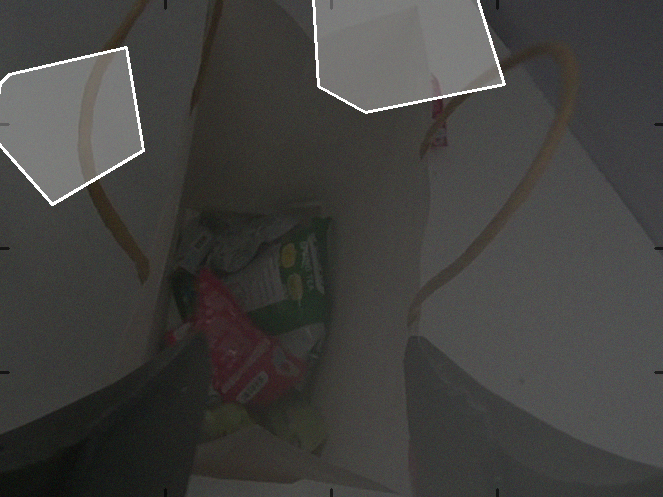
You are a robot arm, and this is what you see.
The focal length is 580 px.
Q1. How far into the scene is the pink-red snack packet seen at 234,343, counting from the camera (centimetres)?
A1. Around 36.7 cm.

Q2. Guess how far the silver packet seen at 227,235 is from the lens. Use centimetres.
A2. It's 43.8 cm away.

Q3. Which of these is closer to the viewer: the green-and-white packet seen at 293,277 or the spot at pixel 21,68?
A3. The green-and-white packet seen at 293,277, by the look of it.

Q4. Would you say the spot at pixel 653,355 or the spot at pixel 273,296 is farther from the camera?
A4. I think the spot at pixel 653,355.

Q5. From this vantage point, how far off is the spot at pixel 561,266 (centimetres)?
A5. Depth: 55.7 cm.

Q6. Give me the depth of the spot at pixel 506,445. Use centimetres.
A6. 7.8 cm or so.

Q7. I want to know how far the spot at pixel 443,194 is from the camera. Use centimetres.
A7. Estimated at 55.6 cm.

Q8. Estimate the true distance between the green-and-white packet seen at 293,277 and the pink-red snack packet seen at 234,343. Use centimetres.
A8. Roughly 6.2 cm.

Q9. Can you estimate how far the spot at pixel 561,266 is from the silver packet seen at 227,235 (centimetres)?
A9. I get 32.4 cm.

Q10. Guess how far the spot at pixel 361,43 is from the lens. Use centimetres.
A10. Estimated at 26.9 cm.

